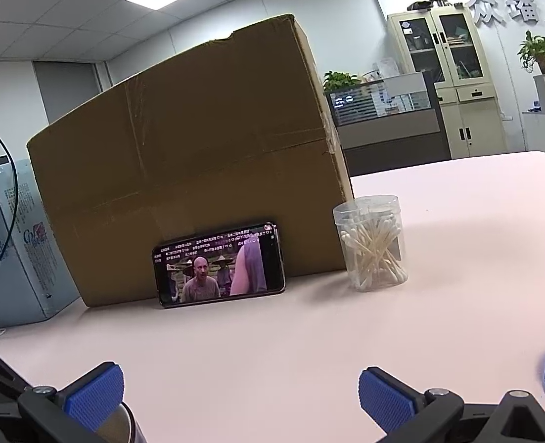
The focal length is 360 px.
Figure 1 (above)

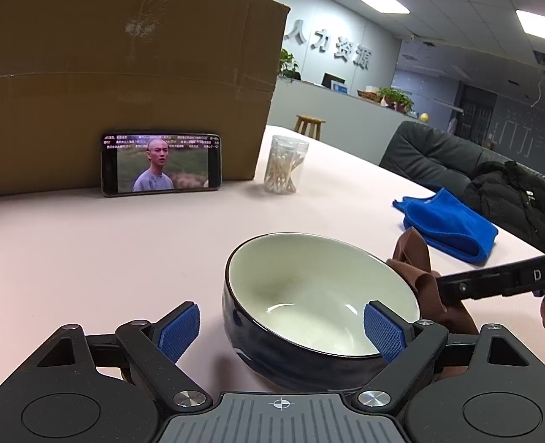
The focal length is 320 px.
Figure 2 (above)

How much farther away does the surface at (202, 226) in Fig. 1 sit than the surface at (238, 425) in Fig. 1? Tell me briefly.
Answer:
Just about 24.3 cm.
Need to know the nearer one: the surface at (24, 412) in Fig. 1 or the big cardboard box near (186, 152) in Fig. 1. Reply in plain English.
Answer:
The surface at (24, 412) in Fig. 1, by the look of it.
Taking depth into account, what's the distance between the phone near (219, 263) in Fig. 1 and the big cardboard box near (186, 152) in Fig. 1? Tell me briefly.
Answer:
~14.0 cm
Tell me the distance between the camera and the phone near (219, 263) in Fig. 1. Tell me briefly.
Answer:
About 43.3 cm from the camera.
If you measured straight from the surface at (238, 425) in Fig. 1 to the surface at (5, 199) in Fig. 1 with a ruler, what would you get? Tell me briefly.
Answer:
Just about 56.7 cm.
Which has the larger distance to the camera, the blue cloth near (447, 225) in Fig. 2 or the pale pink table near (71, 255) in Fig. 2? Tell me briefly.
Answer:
The blue cloth is farther.
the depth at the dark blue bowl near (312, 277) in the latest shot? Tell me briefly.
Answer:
Looks like 21.3 cm.
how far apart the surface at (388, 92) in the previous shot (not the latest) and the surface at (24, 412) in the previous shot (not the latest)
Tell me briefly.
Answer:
roughly 251.4 cm
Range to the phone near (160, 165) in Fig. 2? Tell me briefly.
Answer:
Looks like 36.6 cm.
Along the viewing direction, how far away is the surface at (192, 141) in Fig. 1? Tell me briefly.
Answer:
It's 42.9 cm away.
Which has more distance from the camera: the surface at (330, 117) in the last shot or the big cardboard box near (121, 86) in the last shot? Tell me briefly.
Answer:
That's the surface at (330, 117) in the last shot.
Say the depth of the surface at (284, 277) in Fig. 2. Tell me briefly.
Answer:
Around 20.7 cm.
